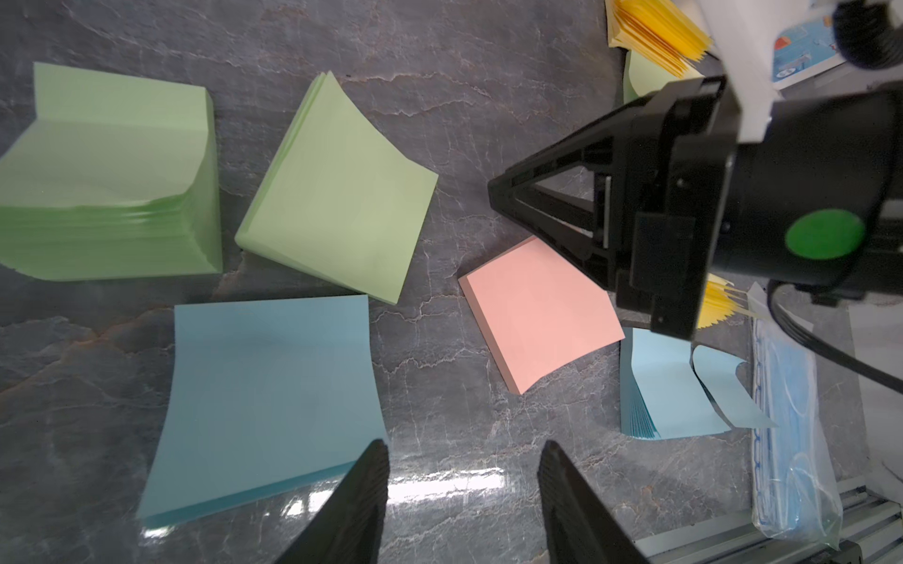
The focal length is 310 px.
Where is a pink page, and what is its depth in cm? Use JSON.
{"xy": [543, 312], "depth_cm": 20.4}
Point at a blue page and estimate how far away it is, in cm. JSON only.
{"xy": [274, 384], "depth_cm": 13.0}
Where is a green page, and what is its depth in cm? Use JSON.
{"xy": [336, 212], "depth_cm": 14.6}
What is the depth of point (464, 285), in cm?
19.1
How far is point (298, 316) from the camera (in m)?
0.14
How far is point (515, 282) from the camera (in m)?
0.20
